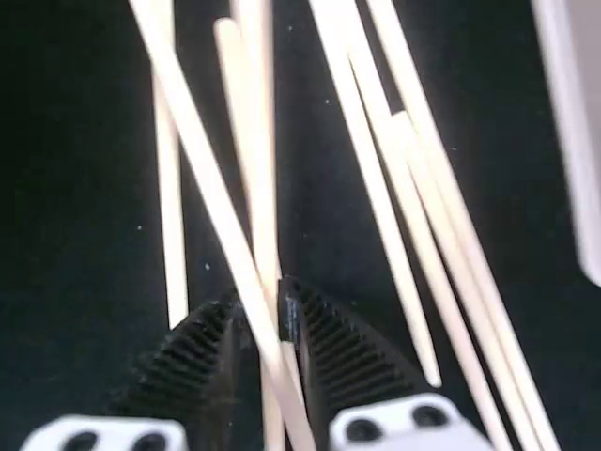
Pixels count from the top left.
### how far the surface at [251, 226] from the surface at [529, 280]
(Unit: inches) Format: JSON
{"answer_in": 3.9}

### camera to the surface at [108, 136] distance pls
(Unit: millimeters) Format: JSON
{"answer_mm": 120}

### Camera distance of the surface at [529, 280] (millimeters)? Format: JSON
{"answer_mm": 148}

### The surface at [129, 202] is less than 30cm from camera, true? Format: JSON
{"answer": true}

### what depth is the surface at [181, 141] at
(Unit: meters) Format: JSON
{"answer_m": 0.122}

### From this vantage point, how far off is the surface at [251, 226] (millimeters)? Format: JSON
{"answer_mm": 125}

